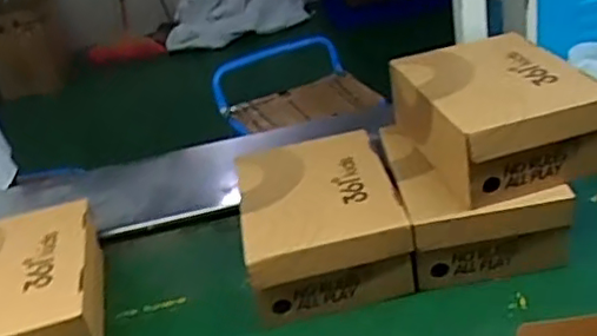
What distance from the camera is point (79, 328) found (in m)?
0.858

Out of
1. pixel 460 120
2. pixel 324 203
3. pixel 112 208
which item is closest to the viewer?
pixel 460 120

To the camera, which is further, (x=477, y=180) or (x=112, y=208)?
(x=112, y=208)

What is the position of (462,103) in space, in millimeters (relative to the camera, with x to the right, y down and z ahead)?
(215, -85, 915)

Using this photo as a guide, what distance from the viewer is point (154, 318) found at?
3.321 ft

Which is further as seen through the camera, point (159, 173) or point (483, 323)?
point (159, 173)

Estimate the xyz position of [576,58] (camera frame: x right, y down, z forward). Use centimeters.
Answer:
(54.6, -21.5, 134.7)

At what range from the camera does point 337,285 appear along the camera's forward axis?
0.927m

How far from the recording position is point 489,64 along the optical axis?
1022 mm

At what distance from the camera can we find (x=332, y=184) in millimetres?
1015

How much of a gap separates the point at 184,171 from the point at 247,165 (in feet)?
0.948

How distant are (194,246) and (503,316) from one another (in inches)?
19.07

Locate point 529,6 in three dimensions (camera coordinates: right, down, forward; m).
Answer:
(0.458, -0.320, 1.364)

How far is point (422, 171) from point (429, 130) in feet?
0.221

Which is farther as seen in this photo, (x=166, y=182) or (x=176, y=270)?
(x=166, y=182)

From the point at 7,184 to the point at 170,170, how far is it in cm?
32.2

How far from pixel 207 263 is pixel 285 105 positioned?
3.106ft

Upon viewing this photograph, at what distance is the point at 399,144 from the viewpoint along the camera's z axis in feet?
3.684

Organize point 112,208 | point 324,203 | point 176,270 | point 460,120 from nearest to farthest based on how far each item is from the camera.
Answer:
point 460,120 → point 324,203 → point 176,270 → point 112,208

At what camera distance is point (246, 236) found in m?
0.905

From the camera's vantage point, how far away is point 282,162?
1112 mm

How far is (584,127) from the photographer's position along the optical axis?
88.6 cm

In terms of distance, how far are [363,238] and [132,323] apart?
0.352 m
